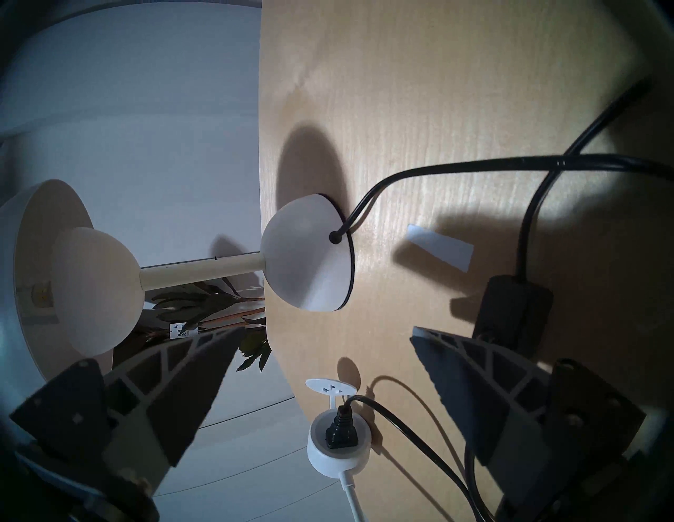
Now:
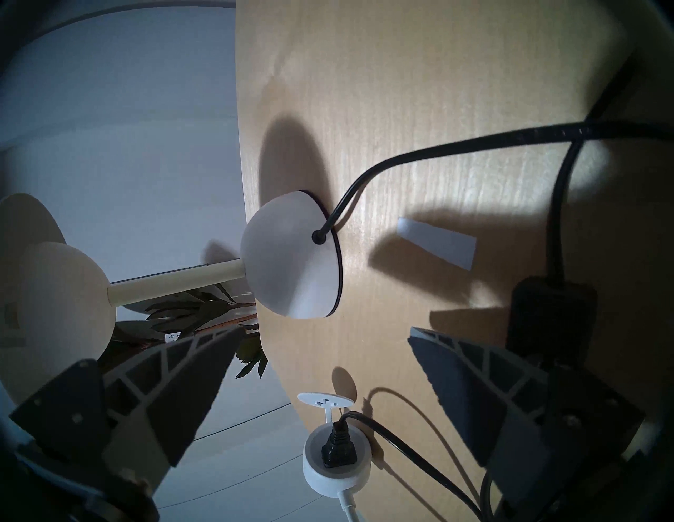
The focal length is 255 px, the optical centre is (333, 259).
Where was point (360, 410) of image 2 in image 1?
[364, 395]
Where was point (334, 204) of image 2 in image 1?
[350, 209]
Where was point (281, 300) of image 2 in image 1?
[297, 293]
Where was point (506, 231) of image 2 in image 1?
[498, 241]
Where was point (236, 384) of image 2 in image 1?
[236, 376]
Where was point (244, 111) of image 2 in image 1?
[265, 114]
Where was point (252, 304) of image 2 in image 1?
[257, 299]
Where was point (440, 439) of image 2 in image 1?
[435, 423]
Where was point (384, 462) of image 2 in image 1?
[383, 447]
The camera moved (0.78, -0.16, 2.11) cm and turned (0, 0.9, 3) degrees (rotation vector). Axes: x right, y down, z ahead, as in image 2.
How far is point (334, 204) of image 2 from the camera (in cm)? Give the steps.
Match in image 1: (350, 209)
Lens distortion: small
Corrected for the turn = (350, 209) rotated by (0, -0.9, -3) degrees = (343, 208)
Disparity in x = 343 − 334 = 9 px, too small to triangulate
Estimated depth ≈ 18.6 cm
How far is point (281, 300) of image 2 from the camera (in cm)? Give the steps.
Match in image 1: (297, 293)
Lens distortion: small
Corrected for the turn = (297, 293) rotated by (0, -0.9, -3) degrees = (295, 295)
Disparity in x = 295 − 281 = 14 px
Pixels from centre = 295 − 333 = -38 px
Depth = (focal length × move right − pixels from centre × move ahead) / disparity = (255 × 0.78 − (-38) × 2.11) / 14 = (198.9 − (-80.18)) / 14 = 279.08 / 14 = 19.9 cm
